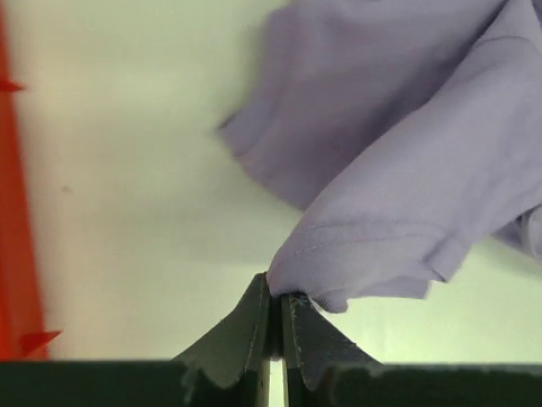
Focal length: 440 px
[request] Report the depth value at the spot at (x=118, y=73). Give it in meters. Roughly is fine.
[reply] 0.27 m from the camera.
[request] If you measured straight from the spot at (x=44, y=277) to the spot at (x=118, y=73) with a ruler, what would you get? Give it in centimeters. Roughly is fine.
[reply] Around 13 cm, point to point.
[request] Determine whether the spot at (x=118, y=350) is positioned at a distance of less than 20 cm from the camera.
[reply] no
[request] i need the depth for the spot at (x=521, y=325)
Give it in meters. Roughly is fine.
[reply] Roughly 0.28 m.
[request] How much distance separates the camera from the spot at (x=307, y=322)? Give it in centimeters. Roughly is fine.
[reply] 10 cm from the camera.
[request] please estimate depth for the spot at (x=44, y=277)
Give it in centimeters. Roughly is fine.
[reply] Looks like 27 cm.
